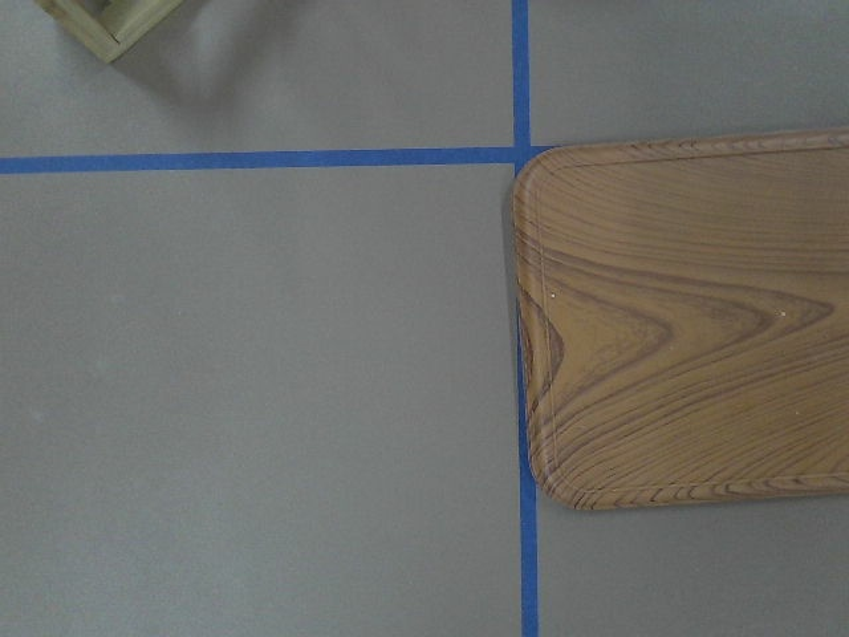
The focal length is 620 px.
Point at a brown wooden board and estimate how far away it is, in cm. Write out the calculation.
Pixel: (682, 266)
Edges: (678, 141), (702, 501)
Size in the image = √((702 - 678)² + (501 - 141)²) = 361 px
True size ≈ 21.3 cm
Distance from the camera = focal length · true size / size in the image = 620 · 21.3 / 361 = 36.6 cm
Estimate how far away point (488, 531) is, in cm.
37.6
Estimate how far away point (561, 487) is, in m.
0.365
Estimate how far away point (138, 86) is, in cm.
38.4
